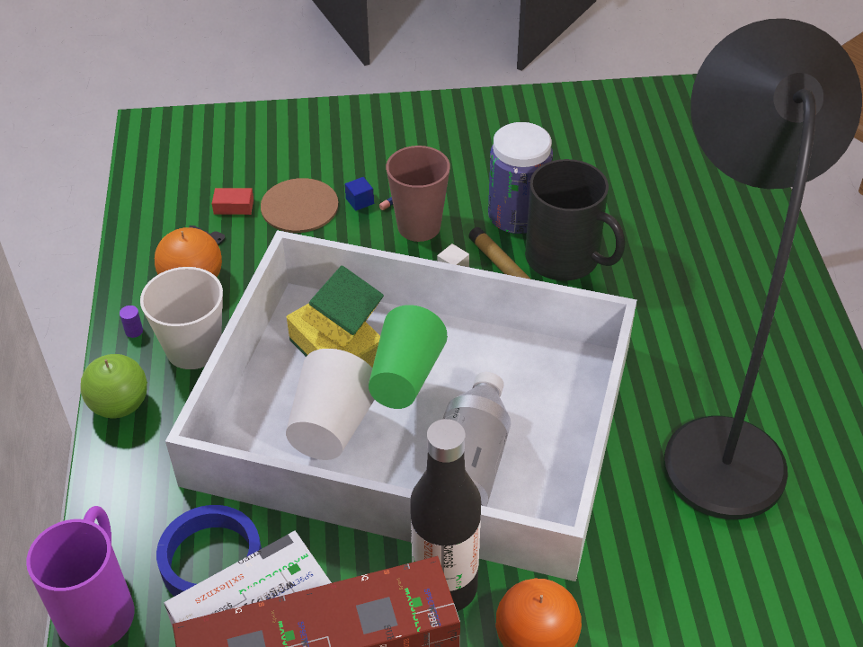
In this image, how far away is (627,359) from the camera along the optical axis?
1.30m

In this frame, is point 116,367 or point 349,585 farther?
point 116,367

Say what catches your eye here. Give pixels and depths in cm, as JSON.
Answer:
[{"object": "sponge", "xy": [342, 306], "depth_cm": 125.4}, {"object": "mug", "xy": [72, 563], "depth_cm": 108.2}]

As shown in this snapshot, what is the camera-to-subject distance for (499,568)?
112.7 cm

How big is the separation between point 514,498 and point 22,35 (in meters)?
2.23

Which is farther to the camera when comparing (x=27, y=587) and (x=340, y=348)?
(x=27, y=587)

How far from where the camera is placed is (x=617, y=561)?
1.13 metres

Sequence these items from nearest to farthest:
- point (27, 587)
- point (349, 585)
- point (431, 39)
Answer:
point (349, 585) → point (27, 587) → point (431, 39)

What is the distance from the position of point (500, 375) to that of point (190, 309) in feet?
1.13

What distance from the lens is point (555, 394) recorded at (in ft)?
4.15

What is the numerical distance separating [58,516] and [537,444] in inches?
41.98

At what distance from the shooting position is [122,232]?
143.8 cm

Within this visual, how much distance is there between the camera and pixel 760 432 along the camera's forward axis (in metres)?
1.21

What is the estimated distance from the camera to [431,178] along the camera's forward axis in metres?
1.42

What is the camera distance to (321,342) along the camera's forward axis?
4.137 feet

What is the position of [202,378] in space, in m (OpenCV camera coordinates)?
(-0.226, 0.055, 1.187)

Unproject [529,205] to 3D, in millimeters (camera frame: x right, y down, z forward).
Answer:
(110, -132, 1341)

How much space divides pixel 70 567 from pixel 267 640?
0.28 metres
